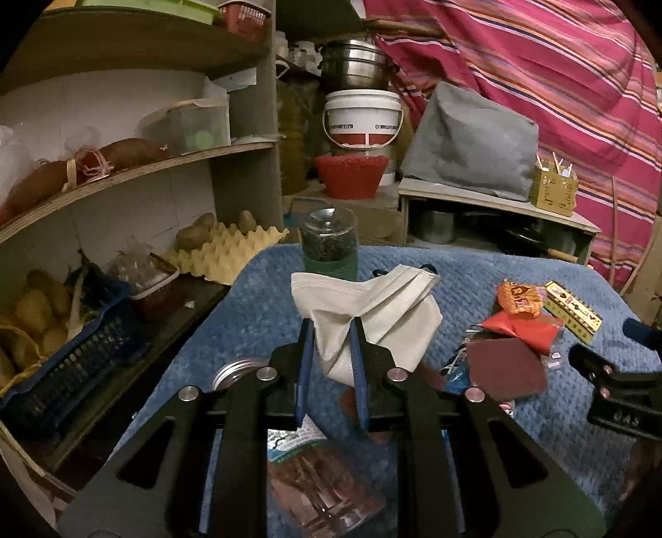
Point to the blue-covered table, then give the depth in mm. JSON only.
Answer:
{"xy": [476, 273], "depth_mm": 347}

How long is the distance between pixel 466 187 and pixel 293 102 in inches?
25.98

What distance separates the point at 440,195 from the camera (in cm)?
68.2

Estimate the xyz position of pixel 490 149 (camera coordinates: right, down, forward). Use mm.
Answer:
(506, -364, 637)

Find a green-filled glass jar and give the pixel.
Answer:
(329,244)

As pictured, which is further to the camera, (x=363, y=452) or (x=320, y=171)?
(x=320, y=171)

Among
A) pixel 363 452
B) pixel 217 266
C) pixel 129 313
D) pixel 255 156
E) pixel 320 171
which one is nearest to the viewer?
pixel 363 452

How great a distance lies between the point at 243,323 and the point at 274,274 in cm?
10.9

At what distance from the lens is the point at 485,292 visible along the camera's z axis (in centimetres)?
31.2

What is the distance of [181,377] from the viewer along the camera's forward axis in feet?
0.690

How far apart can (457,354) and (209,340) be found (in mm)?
267

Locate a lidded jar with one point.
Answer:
(236,371)

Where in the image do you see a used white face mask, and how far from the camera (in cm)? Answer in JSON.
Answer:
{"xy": [372, 306], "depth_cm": 12.8}

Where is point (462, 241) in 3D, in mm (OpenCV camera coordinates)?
(482, -80, 848)

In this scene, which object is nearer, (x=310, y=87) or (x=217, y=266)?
(x=217, y=266)

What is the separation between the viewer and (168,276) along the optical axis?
416 millimetres

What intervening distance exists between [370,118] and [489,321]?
80.3 cm

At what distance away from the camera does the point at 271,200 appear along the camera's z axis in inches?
28.05

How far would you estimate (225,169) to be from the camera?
71.9cm

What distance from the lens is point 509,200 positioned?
667mm

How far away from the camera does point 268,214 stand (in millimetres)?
734
